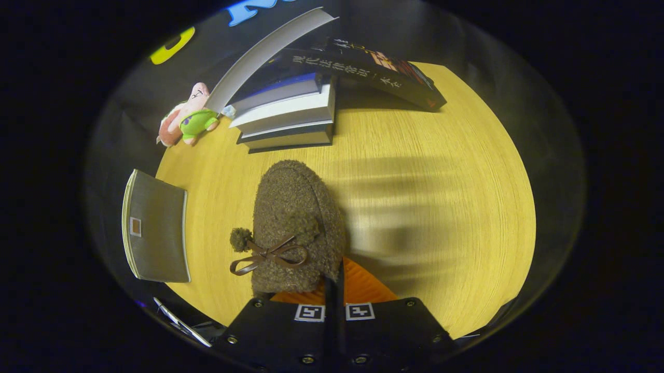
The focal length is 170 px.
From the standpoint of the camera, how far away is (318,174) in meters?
0.250

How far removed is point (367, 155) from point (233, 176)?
25.1 cm

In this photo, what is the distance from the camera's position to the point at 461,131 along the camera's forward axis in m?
0.230

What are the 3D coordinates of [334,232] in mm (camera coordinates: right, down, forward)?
(-2, 34, 125)

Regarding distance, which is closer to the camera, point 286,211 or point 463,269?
point 286,211

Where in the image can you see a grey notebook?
[155, 227]

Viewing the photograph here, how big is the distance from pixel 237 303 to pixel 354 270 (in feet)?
0.851

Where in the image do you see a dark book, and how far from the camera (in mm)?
(373, 70), 170 mm

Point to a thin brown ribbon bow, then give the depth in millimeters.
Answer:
[267, 255], 103 millimeters

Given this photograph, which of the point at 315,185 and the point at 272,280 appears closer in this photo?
the point at 272,280

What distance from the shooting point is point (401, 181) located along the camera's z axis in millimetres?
223

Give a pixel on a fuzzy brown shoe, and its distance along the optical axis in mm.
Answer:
(296,227), 112 mm

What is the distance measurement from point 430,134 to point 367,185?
0.151 m

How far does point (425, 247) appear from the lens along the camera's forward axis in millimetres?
187

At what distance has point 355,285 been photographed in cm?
9.5

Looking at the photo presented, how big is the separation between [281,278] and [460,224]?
22.5 centimetres

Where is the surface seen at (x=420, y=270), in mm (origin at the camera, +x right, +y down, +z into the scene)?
(106, 113, 178)

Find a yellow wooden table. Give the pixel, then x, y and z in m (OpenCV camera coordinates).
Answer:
[441,207], at (0.140, 0.022, 0.200)

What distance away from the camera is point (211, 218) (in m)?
0.265

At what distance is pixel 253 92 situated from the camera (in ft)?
0.628

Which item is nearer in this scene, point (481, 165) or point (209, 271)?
point (481, 165)

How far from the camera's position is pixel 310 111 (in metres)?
0.202
